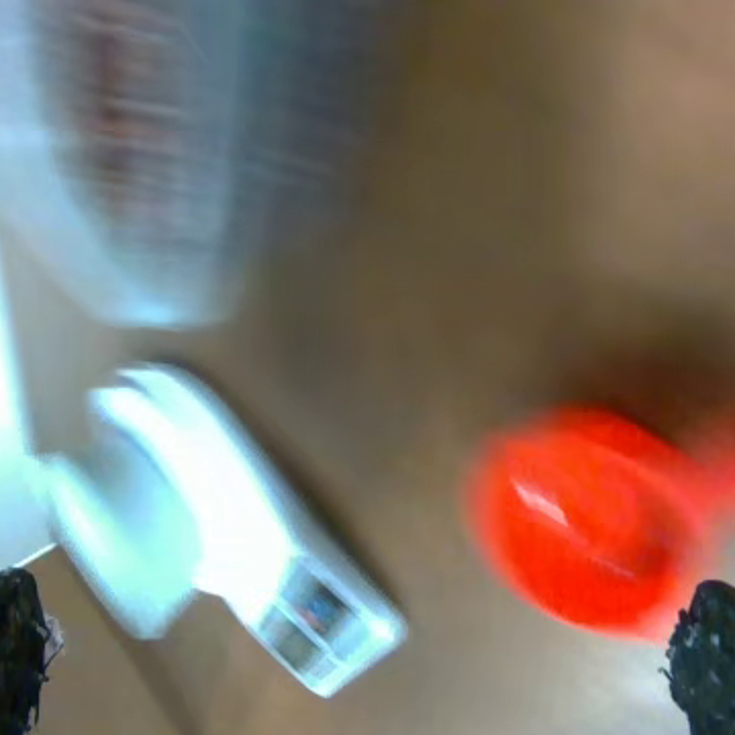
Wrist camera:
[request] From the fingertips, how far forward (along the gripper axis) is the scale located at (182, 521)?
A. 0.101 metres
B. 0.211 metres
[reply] B
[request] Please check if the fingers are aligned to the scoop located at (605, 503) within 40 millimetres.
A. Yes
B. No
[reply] B
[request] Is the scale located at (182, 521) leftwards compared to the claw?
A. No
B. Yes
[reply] B
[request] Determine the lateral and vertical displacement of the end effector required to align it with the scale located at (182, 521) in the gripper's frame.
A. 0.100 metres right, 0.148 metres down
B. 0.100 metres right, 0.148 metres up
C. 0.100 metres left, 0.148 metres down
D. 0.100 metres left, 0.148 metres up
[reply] C
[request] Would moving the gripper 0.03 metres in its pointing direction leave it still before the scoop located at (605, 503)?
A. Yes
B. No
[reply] A
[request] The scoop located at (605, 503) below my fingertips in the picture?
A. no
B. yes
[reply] A
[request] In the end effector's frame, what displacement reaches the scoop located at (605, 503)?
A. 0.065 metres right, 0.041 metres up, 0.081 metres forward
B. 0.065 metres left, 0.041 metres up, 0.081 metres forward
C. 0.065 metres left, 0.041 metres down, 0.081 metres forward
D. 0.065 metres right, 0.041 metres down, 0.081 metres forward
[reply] D
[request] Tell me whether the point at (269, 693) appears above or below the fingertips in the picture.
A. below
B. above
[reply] A
